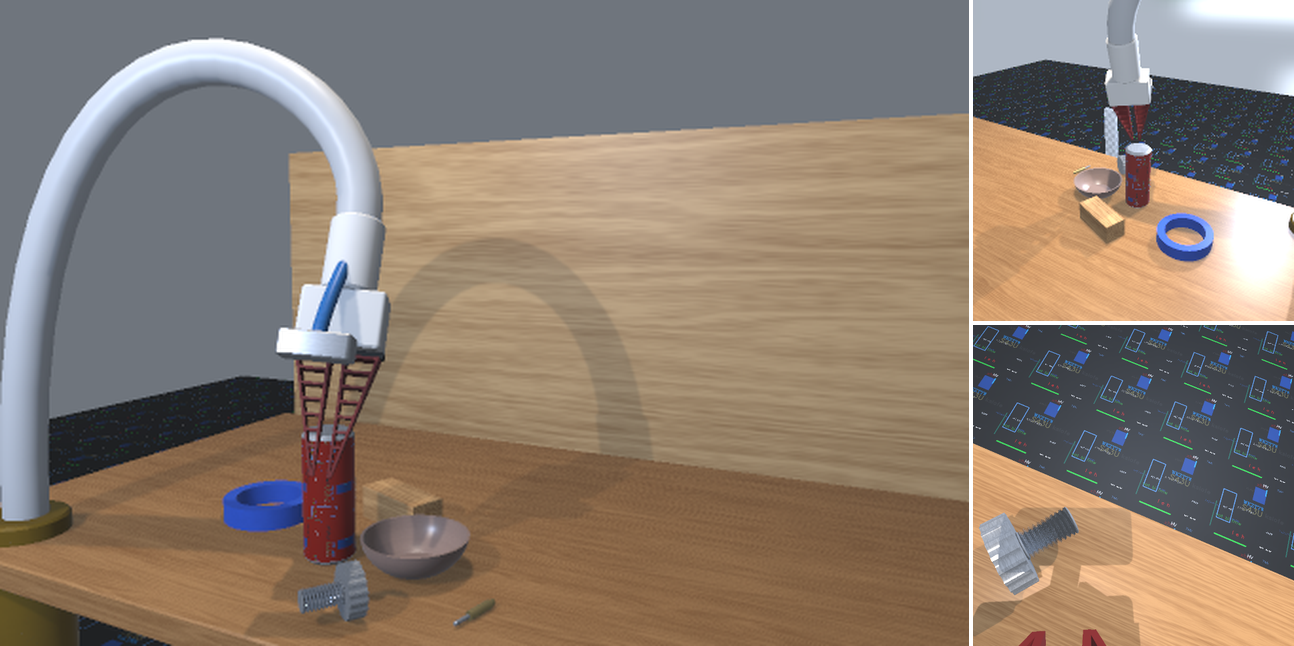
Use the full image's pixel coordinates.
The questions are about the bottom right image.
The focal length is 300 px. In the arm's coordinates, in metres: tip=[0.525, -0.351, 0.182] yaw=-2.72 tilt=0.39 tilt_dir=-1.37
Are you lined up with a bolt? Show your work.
Bolt: at (1030, 542)
Where the gripper would land: (1064, 613)
Error right in the picture ≈ -0.021 m
Error up in the picture ≈ 0.043 m
Picture right, in the arm's axes = (cos(yaw), sin(yaw)) = (cos(-2.72), sin(-2.72)) = (-0.912, -0.409)
Picture up, in the arm's axes = (-sin(yaw), cos(yaw)) = (0.409, -0.912)
Move = error right × picture right + error up × picture up = -0.021 × (-0.912, -0.409) + 0.043 × (0.409, -0.912) = (0.037, -0.031) m
New position = tip + move = (0.525, -0.351) + (0.037, -0.031) = (0.562, -0.382) m
Distance to move = √(0.037² + (-0.031)²) = 0.048 m
Lined up (within 0.02 m)? 0.048 ≥ 0.02, so no
